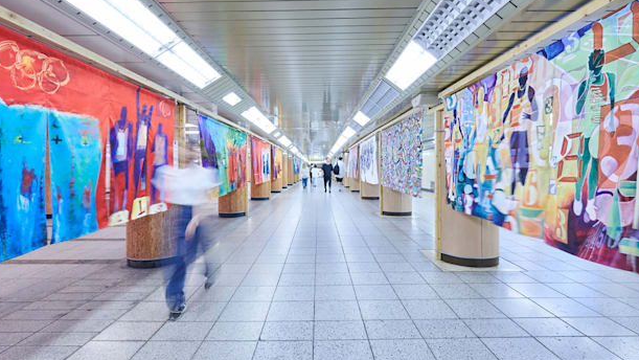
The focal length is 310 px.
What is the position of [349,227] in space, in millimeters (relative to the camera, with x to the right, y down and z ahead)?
(740, 1166, 7648)

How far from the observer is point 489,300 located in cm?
344

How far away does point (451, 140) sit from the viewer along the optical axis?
4265mm

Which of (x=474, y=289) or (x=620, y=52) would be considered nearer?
(x=620, y=52)

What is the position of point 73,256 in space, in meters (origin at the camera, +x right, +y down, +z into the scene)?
(-4.15, 1.29, 5.16)

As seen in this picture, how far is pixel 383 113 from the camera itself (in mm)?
7441

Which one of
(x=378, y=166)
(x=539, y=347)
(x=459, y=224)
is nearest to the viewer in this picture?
(x=539, y=347)

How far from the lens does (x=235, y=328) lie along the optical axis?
2844 mm

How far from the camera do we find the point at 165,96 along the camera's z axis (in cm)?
399

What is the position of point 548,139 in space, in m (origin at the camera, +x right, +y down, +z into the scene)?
(1.72, -0.30, 2.34)

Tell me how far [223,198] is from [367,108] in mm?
5047

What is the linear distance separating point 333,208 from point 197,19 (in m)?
8.39

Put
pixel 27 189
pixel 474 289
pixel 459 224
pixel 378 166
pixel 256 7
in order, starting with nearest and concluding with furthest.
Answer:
pixel 27 189, pixel 256 7, pixel 474 289, pixel 459 224, pixel 378 166

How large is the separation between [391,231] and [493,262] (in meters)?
2.70

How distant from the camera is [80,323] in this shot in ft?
9.58

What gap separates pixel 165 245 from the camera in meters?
4.62

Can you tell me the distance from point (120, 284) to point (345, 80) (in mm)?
4679

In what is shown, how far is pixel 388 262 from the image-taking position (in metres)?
4.86

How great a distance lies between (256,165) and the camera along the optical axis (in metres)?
10.1

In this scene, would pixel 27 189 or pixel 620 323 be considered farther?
pixel 620 323

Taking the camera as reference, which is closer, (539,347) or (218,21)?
(539,347)

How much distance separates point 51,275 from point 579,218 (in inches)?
234

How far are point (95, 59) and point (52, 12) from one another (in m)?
0.75
